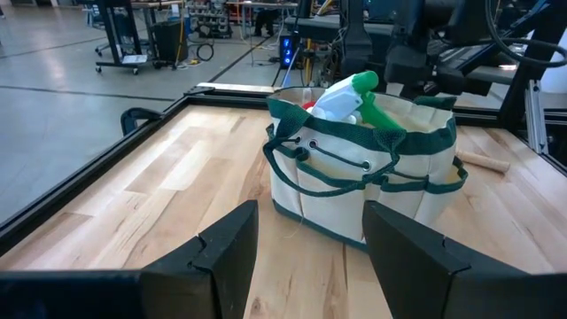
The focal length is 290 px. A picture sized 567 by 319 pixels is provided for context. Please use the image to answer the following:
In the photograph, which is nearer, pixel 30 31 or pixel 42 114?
pixel 42 114

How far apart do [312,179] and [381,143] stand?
80mm

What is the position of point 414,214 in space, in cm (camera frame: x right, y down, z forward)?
(12.1, 5.0, 27.0)

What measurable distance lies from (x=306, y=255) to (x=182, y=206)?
174 mm

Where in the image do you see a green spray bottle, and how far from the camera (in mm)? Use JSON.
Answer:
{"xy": [355, 97], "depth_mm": 246}

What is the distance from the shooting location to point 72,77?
3592mm

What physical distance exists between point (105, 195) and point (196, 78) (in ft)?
12.04

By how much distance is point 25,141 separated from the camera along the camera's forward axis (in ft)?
7.44

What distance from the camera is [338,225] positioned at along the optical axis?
309mm

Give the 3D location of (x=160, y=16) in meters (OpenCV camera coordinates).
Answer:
(-1.974, -2.295, 4.481)

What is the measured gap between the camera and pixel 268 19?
5137mm

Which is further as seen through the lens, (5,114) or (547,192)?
(5,114)

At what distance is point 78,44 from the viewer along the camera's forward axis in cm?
502.4

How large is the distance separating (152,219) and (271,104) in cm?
20.6

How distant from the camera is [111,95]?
3.15 meters

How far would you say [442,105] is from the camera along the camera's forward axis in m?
0.29

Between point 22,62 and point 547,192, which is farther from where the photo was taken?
point 22,62

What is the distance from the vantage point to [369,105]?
0.829ft
